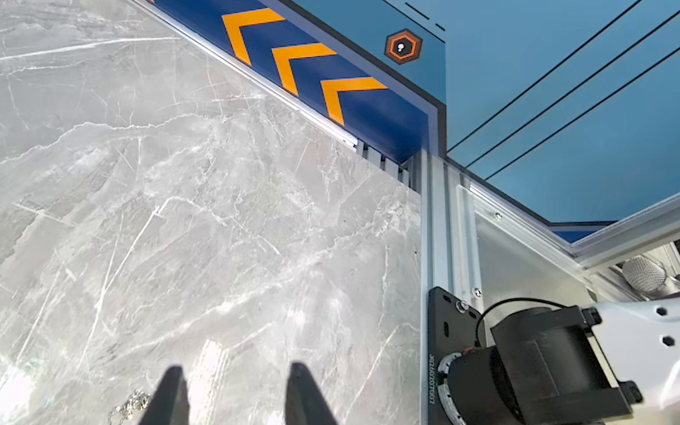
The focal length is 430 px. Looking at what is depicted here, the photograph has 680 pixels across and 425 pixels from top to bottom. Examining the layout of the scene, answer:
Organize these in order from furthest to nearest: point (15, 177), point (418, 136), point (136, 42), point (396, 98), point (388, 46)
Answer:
1. point (418, 136)
2. point (396, 98)
3. point (388, 46)
4. point (136, 42)
5. point (15, 177)

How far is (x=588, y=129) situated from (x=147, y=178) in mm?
539

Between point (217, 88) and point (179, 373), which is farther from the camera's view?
point (217, 88)

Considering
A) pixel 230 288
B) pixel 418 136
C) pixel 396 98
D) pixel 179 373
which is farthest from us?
pixel 418 136

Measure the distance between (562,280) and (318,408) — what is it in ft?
2.302

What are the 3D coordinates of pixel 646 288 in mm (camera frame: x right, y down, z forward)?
(458, 99, 830)

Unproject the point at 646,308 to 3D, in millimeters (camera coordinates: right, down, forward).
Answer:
(205, 57, 372)

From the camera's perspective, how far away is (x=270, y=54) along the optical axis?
582mm

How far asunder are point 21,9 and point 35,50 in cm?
5.6

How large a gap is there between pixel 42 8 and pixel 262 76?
30.4 cm

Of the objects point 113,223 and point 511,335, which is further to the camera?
point 511,335

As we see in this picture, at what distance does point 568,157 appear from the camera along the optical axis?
0.652 meters

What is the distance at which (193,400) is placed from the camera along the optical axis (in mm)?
324

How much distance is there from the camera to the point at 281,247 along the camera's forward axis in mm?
435

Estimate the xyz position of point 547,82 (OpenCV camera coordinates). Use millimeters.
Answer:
(240, -151, 574)

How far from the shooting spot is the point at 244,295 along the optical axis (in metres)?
0.386

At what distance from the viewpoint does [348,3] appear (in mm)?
520

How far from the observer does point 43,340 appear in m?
0.274

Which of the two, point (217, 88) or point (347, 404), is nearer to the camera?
point (347, 404)

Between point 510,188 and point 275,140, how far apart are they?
0.376 metres

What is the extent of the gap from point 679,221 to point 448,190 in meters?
0.289

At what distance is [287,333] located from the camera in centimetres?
39.7

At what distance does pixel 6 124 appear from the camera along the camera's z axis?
310 millimetres
